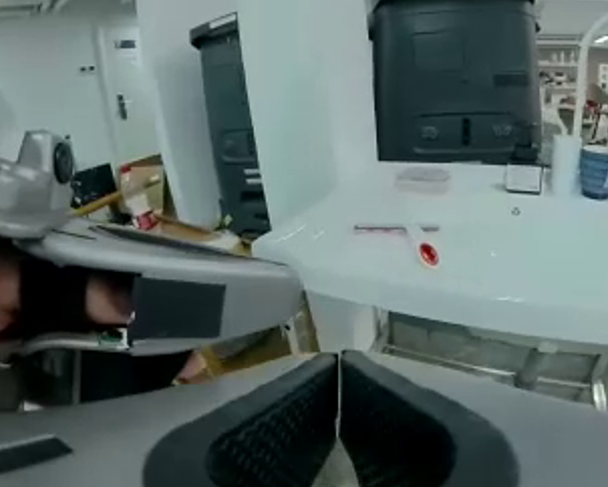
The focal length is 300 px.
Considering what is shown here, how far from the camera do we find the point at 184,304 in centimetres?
9.5

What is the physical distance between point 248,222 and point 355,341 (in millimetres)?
733

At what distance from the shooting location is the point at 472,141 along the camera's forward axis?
0.83 metres

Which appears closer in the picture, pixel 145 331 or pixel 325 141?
pixel 145 331

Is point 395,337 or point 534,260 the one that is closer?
point 534,260

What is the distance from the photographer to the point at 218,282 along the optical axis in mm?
103

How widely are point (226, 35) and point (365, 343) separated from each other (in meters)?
1.17

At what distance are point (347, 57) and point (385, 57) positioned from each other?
1.151ft

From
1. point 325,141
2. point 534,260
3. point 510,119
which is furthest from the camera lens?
point 510,119

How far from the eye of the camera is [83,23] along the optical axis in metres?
2.75

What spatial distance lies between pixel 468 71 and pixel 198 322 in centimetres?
98.2

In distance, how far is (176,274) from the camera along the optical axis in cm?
9.3

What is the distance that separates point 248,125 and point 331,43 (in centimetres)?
64.3

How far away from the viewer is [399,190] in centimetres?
62.6

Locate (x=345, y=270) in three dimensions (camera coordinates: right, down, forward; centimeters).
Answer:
(4.7, 3.2, 35.0)

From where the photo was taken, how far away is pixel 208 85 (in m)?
1.13

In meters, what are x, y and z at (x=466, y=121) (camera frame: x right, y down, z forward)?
(0.499, -0.372, 0.806)

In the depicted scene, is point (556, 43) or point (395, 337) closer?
point (395, 337)

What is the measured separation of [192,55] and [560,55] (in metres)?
6.04

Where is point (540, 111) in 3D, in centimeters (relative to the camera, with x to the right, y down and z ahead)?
(75.8, -41.2, 74.2)

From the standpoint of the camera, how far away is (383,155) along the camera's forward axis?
958 mm

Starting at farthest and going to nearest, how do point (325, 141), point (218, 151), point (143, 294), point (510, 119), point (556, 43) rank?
point (556, 43)
point (218, 151)
point (510, 119)
point (325, 141)
point (143, 294)

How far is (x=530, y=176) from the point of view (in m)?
0.47
